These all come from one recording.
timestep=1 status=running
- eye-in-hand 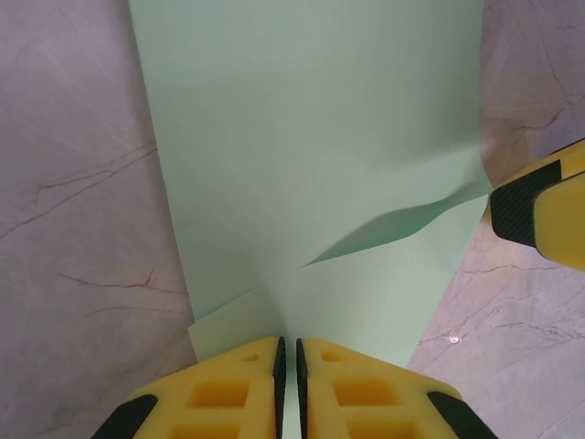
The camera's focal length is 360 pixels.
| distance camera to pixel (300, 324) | 3.7 inches |
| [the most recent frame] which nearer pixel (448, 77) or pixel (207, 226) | pixel (207, 226) |
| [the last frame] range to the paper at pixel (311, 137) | 3.5 inches |
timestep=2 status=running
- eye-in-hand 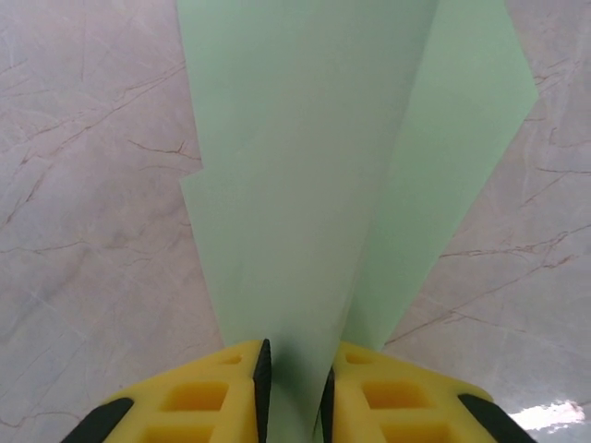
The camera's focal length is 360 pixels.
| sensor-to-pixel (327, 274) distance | 3.9 inches |
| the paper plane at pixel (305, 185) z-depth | 4.1 inches |
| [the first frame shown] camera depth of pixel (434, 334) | 4.8 inches |
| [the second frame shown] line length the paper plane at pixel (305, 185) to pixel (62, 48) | 3.6 inches |
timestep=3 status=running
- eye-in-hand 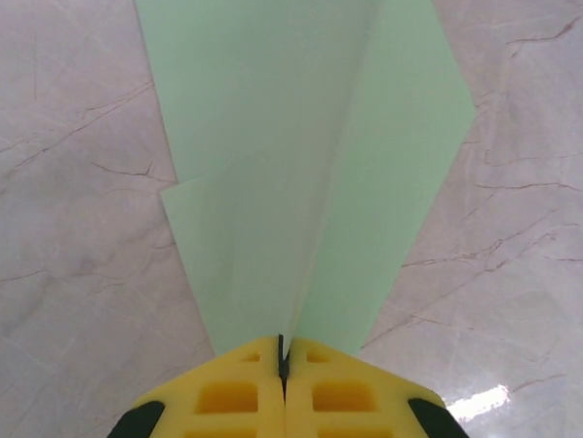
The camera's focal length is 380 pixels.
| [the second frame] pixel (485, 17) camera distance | 4.2 inches |
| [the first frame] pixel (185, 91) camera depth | 2.9 inches |
